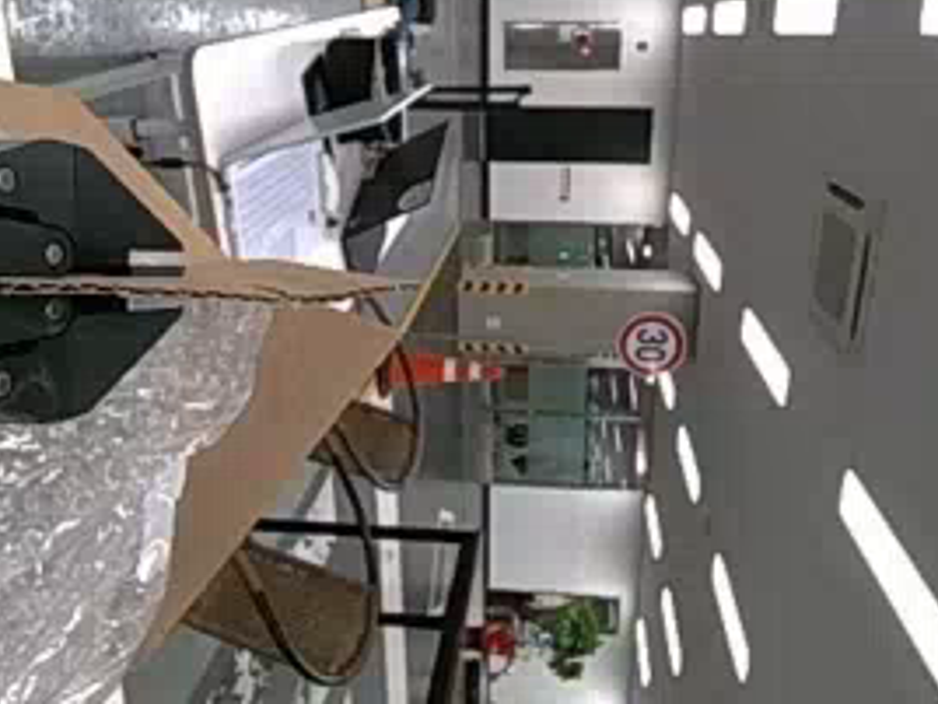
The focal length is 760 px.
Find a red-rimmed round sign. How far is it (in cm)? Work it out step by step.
Location: (652, 337)
Endpoints: (621, 343), (684, 343)
Size in pixels = 684 − 621 = 63 px
Actual size ≈ 43.4 cm
Distance from the camera = focal length × actual size / size in pixels = 760 × 43.4 / 63 = 523.6 cm
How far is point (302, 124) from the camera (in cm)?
128.5
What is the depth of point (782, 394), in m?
5.076
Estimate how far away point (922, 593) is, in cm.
309.7
